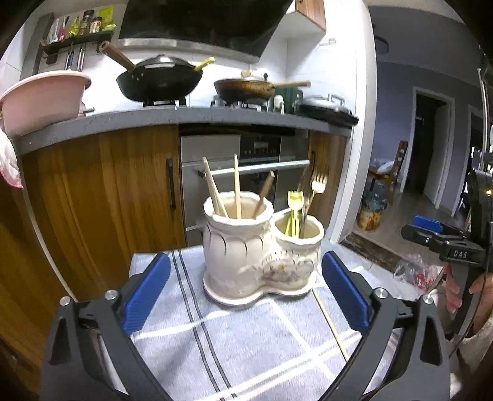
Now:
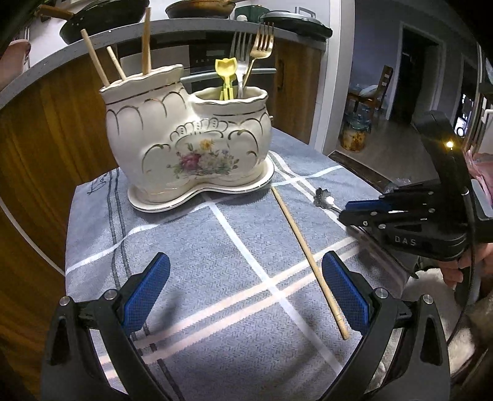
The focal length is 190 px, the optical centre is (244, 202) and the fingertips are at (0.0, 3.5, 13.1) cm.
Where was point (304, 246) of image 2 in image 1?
[333, 330]
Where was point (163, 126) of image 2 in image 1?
[259, 255]
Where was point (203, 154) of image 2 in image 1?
[277, 272]
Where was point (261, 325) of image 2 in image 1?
[307, 378]
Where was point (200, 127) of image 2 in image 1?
[280, 256]
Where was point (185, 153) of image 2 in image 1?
[267, 271]
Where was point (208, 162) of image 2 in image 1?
[278, 277]
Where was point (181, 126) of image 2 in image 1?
[269, 254]
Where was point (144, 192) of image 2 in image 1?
[225, 290]
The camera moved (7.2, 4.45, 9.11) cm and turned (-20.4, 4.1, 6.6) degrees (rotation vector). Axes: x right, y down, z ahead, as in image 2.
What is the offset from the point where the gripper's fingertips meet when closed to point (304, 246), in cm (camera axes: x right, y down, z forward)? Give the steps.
In image 1: (333, 330)
Lens distortion: too large to triangulate
Depth by eye: about 17.9 cm
Right of the camera: about 6.0 cm
Down from the camera: about 4.4 cm
From the fingertips = (right, down, depth) - fingertips = (6.0, 4.4, 17.9) - (0.0, 3.5, 13.1) = (6.0, 0.9, 4.8) cm
Between the fingers? no
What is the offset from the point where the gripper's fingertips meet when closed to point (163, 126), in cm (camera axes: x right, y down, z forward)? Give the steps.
In image 1: (259, 255)
Lens distortion: too large to triangulate
Depth by eye: about 13.9 cm
Right of the camera: about -6.7 cm
Down from the camera: about -6.3 cm
From the fingertips = (right, down, depth) - fingertips = (-6.7, -6.3, 13.9) - (0.0, 3.5, 13.1) = (-6.7, -9.8, 0.8) cm
Between the fingers? no
